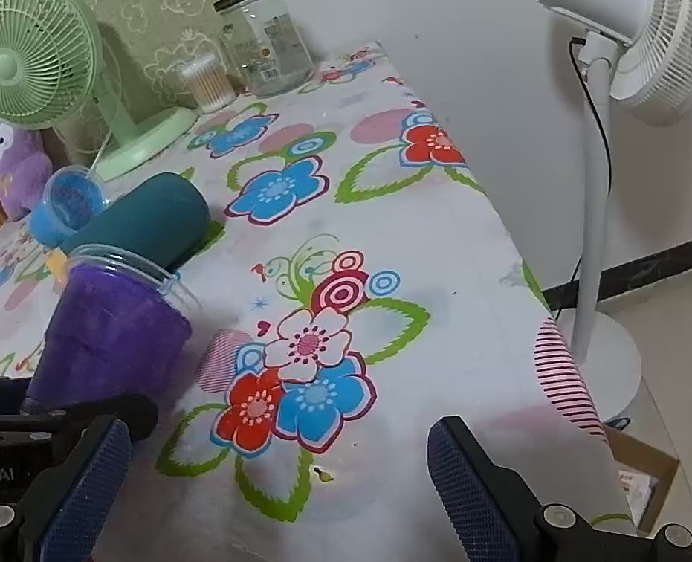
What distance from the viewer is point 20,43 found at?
1.227 feet

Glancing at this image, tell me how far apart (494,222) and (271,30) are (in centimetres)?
40.7

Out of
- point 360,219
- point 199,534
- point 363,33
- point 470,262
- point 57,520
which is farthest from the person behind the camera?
point 363,33

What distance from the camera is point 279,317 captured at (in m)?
0.222

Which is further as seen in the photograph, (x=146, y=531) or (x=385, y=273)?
(x=385, y=273)

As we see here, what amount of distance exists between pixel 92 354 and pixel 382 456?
123 millimetres

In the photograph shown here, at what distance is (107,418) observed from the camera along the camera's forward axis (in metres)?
0.101

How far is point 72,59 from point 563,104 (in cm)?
75.2

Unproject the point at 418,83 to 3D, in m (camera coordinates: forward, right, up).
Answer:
(0.671, 0.123, 0.310)

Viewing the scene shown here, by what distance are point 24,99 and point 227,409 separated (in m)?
0.500

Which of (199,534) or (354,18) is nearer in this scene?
(199,534)

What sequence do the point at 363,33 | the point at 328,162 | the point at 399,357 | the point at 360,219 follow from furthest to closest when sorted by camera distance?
1. the point at 363,33
2. the point at 328,162
3. the point at 360,219
4. the point at 399,357

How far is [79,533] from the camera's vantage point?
0.231 ft

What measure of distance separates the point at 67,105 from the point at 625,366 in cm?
114.2

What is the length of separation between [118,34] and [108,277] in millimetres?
605

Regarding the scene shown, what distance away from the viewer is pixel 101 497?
0.275ft

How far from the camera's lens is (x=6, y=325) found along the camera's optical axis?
1.120ft

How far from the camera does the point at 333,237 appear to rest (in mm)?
257

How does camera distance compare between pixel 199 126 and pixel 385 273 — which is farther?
pixel 199 126

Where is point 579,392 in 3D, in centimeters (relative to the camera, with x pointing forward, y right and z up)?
(14.3, 8.3, -3.8)

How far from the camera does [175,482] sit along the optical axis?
0.544 feet

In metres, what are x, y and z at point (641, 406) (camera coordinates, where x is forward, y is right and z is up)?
(0.835, 0.669, -0.262)

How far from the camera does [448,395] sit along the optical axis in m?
0.160
